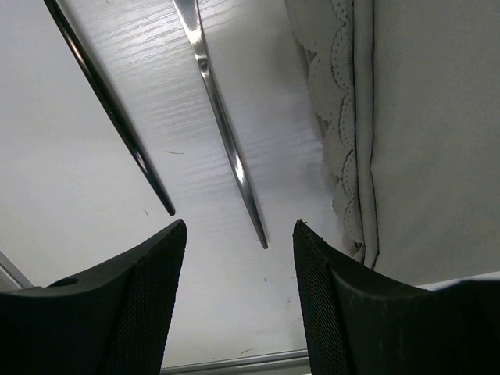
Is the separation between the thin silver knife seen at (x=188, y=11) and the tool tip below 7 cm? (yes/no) no
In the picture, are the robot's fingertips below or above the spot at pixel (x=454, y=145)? below
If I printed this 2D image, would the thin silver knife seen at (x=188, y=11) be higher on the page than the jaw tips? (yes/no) yes
